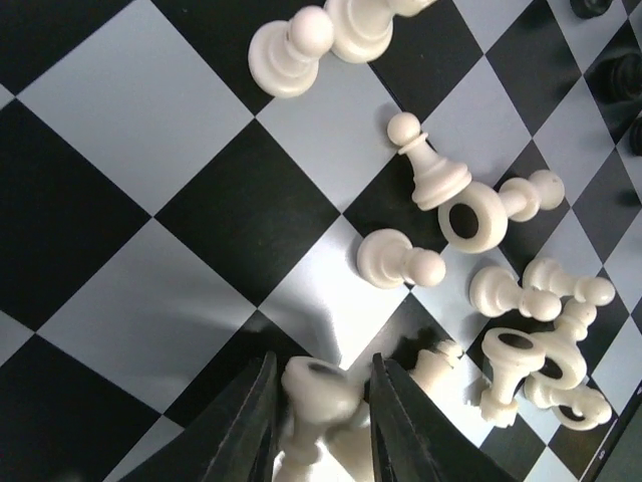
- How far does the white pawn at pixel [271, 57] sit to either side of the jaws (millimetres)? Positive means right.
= -12
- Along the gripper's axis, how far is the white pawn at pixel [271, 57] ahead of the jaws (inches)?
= 0.7
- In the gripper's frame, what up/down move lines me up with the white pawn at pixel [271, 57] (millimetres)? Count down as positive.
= -71
